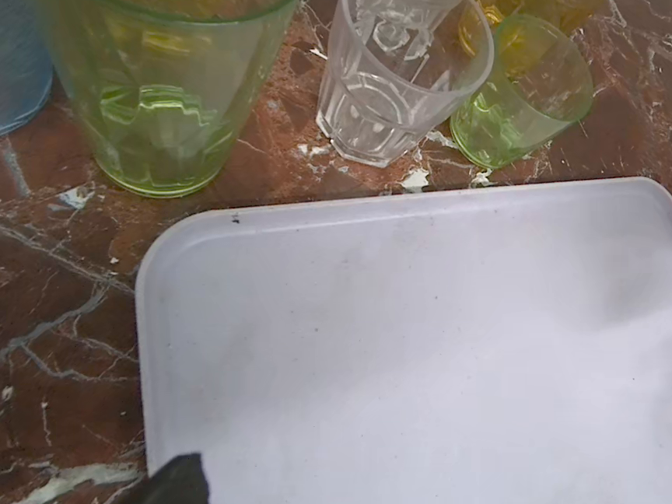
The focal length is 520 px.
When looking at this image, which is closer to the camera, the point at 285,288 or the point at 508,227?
the point at 285,288

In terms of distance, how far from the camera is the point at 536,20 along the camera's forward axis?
11.95 inches

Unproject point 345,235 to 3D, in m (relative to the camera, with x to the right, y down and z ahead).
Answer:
(0.008, -0.009, 0.301)

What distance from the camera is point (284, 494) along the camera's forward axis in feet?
0.839

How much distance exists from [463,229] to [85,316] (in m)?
0.196

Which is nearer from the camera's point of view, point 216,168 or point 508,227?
point 216,168

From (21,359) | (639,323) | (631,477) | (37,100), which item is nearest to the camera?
(21,359)

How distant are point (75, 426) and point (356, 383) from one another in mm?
114

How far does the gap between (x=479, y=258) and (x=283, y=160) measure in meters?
0.129

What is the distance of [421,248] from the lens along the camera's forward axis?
313 millimetres

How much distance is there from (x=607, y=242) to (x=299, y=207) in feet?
0.745

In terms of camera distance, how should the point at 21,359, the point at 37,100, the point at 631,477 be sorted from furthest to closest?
1. the point at 631,477
2. the point at 37,100
3. the point at 21,359

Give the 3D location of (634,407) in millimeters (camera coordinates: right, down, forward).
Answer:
(193, 97, 317)

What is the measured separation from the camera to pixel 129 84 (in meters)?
0.187

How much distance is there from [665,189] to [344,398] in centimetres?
32.5

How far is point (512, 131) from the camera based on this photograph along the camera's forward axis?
300 millimetres

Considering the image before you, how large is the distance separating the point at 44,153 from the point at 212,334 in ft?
0.358

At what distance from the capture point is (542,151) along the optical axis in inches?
14.66

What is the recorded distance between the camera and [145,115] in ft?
0.675

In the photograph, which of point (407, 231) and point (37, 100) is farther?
point (407, 231)

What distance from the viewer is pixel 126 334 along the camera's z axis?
0.264 meters

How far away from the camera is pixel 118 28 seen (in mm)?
162

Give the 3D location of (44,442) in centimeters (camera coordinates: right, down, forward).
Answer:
(-10.5, 6.6, 24.6)
